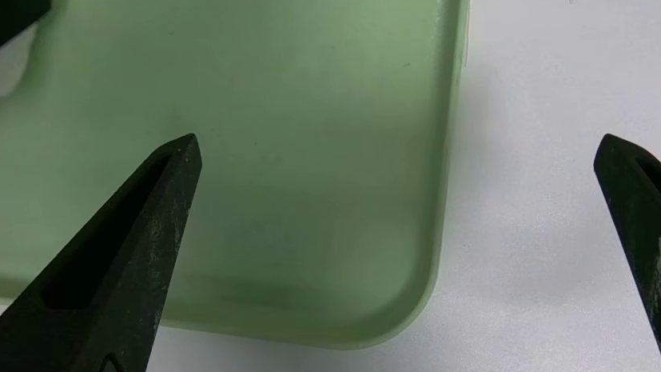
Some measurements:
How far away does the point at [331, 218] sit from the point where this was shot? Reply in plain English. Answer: Estimated at 20.3cm.
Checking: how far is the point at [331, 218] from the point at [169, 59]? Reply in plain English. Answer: I get 9.0cm.
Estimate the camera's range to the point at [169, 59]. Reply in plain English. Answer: Close to 20.7cm.
